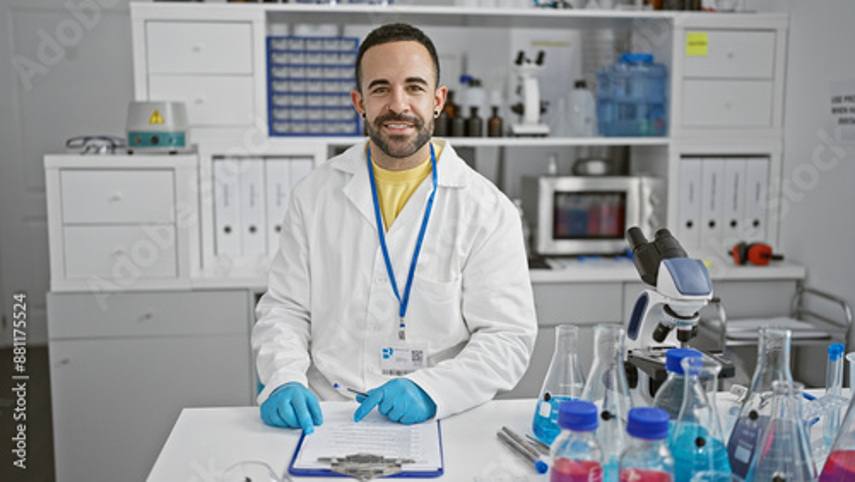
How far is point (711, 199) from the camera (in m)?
3.135
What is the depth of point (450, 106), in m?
3.148
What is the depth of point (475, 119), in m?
3.102
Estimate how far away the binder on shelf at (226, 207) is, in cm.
287.9
